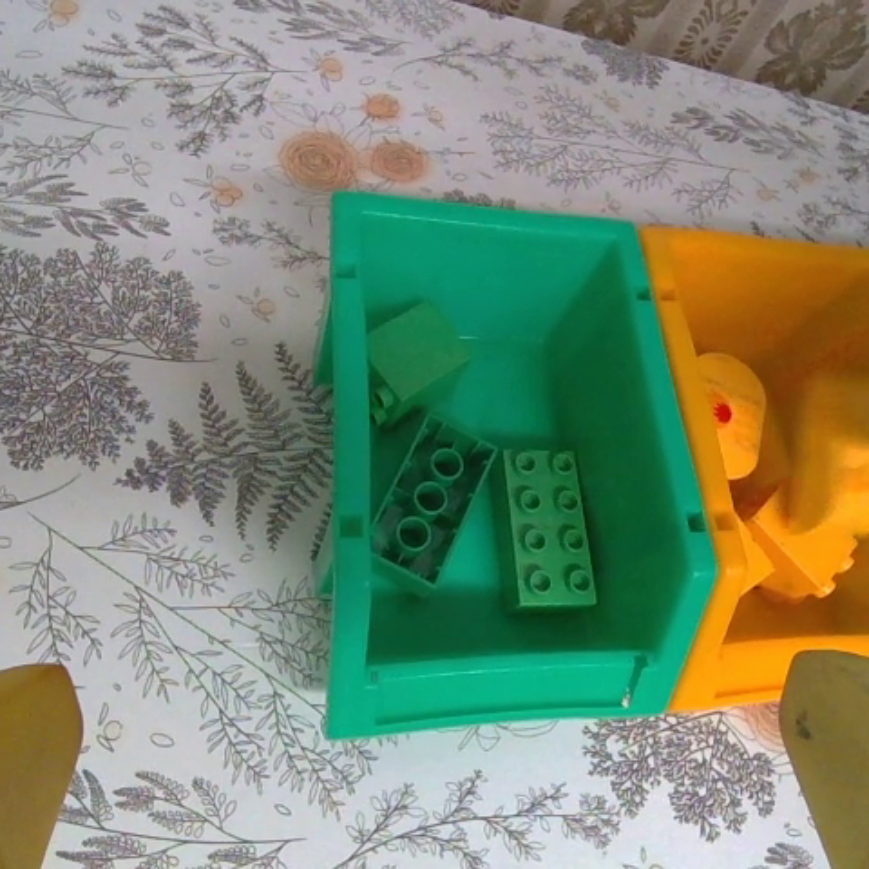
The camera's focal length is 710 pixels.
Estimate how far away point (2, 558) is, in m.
0.252
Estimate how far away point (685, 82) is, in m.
0.452
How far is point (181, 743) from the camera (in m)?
0.240
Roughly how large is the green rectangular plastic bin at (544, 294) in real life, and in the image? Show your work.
Physical size ≈ 18.1 cm
Edges: (509, 212), (522, 716)
Size in pixels = sqrt((522 - 509)^2 + (716 - 212)^2) = 504 px
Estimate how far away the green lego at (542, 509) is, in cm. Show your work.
Physical size ≈ 6.3 cm
Edges: (537, 452), (552, 608)
Size in pixels = sqrt((552 - 537)^2 + (608 - 452)^2) = 157 px
Depth = focal length * physical size / size in pixels = 710 * 6.3 / 157 = 28.5 cm
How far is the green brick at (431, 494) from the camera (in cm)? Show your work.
Physical size ≈ 6.5 cm
Edges: (393, 580), (460, 431)
Size in pixels = sqrt((460 - 393)^2 + (580 - 431)^2) = 163 px
Depth = focal length * physical size / size in pixels = 710 * 6.5 / 163 = 28.3 cm
